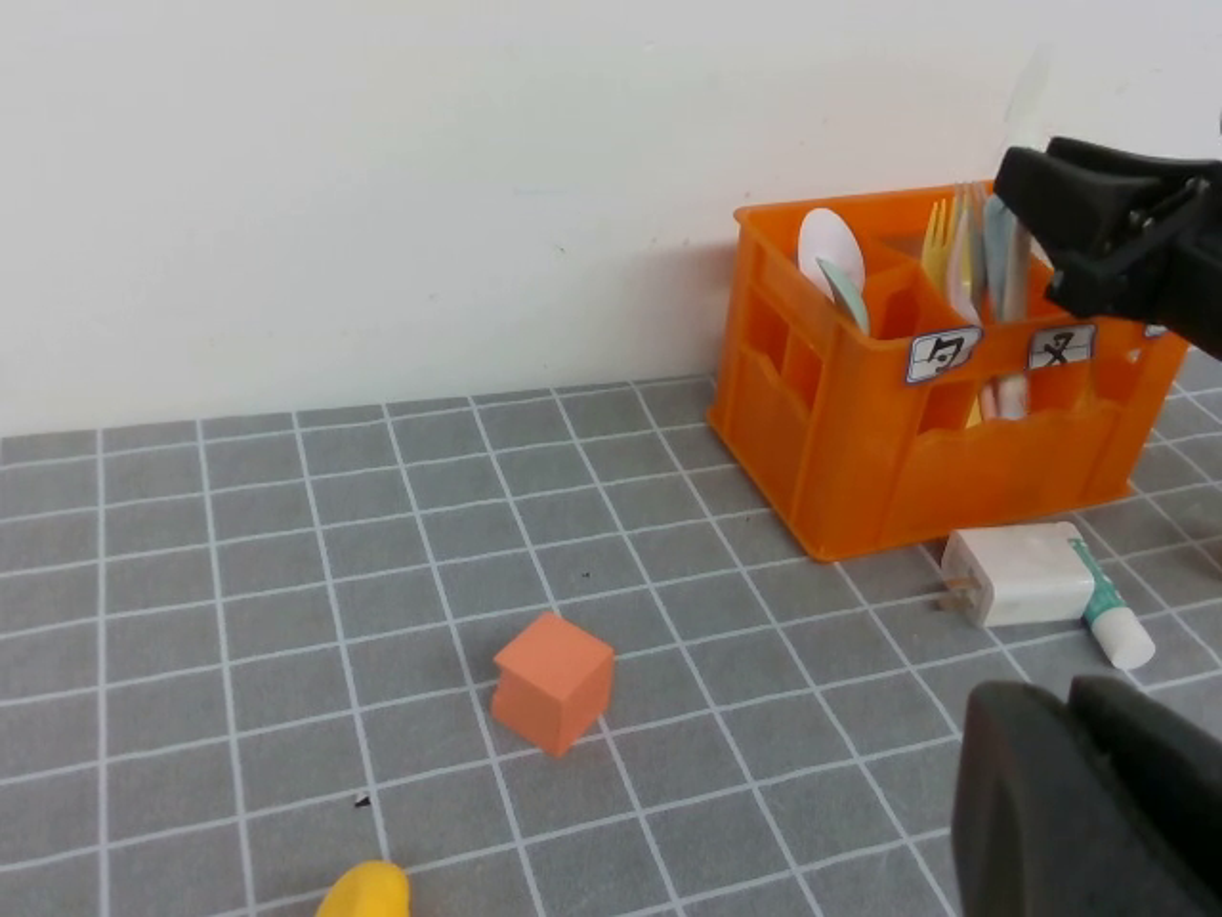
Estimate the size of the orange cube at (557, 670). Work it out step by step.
Physical size ≈ 5.0 cm
Opposite edges: (519, 732), (583, 630)
Size in the image = √((583 − 519)² + (732 − 630)²) = 120 px
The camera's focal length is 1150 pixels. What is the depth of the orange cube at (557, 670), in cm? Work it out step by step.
Distance = focal length × physical size / size in the image = 1150 × 5.0 / 120 = 47.9 cm
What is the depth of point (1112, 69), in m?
0.676
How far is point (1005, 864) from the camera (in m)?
0.097
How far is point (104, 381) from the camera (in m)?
0.621
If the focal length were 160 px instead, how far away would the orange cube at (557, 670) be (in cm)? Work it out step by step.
Distance = focal length × physical size / size in the image = 160 × 5.0 / 120 = 6.7 cm
